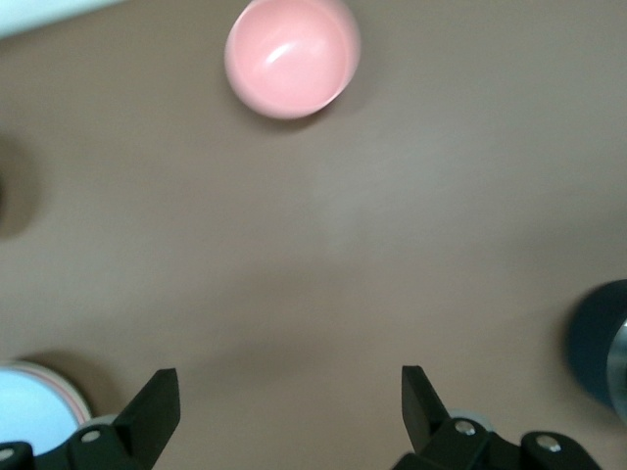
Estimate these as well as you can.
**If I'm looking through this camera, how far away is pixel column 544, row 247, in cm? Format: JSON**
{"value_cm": 45.8}

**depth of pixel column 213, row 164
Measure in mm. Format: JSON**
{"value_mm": 465}

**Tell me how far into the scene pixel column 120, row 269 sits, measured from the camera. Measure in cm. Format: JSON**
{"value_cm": 46.9}

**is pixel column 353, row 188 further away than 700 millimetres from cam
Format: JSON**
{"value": false}

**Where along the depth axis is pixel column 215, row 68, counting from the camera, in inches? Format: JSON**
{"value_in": 18.1}

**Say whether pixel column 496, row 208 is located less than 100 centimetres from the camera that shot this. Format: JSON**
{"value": true}

